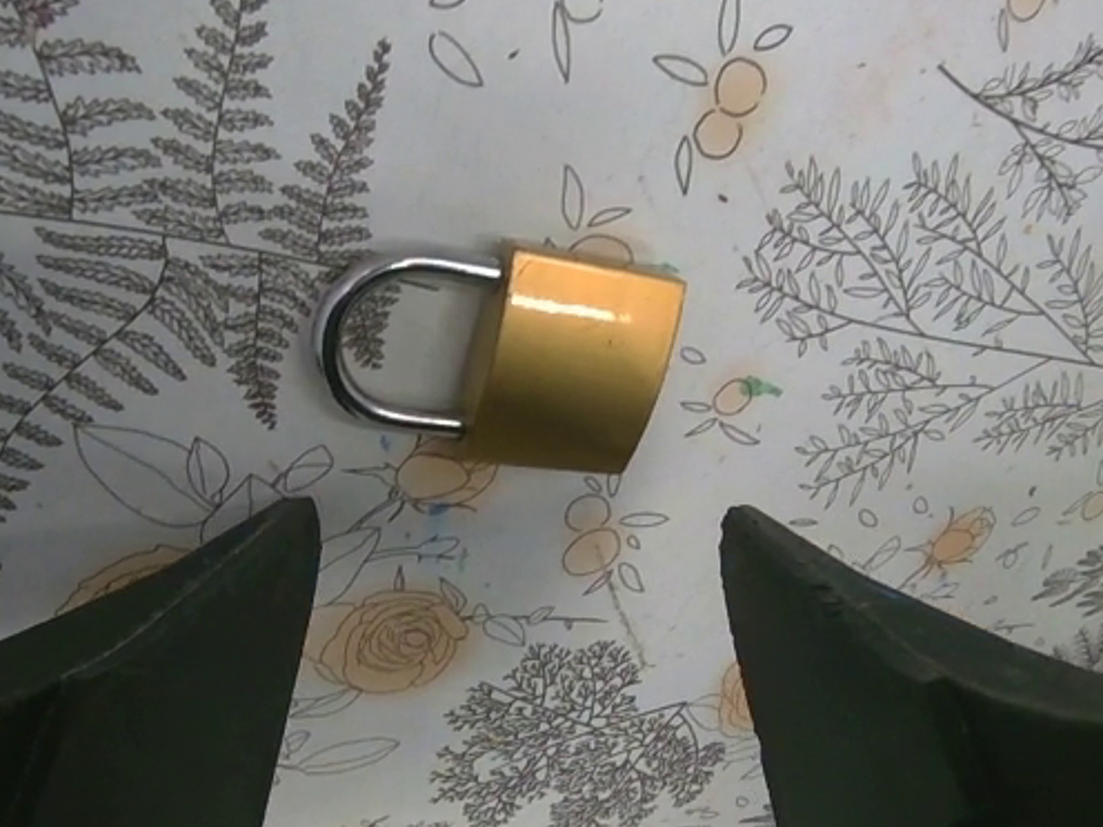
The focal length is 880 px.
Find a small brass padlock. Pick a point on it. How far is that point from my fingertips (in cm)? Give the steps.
Where the fingertips would meet: at (514, 525), depth ≈ 14.9 cm
Small brass padlock: at (572, 343), depth ≈ 13.8 cm
Forward = object depth - fingertip depth = 13.8 - 14.9 = -1.1 cm
Right of the fingertips ≈ 0.9 cm
Down from the fingertips ≈ -3.0 cm
Straight-line distance = √(forward² + right² + down²) = √((-1.1)² + 0.9² + (-3.0)²) = 3.3 cm
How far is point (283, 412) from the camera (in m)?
0.141
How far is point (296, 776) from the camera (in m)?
0.179
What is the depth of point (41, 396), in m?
0.126
